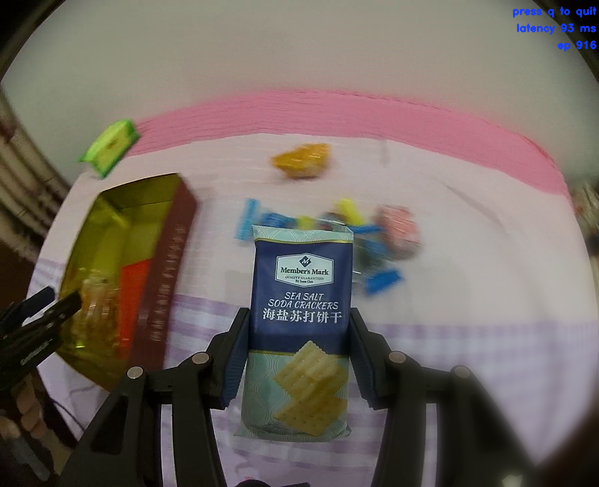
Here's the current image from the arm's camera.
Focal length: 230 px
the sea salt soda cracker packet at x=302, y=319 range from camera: 4 in
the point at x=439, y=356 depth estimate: 6 in
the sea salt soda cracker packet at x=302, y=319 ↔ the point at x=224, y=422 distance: 5 in
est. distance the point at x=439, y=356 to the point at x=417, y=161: 9 in
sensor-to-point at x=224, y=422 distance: 6 in
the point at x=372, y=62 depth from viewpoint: 11 in
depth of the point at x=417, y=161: 10 in
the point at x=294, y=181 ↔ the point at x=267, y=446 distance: 11 in
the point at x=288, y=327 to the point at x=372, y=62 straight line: 17 in
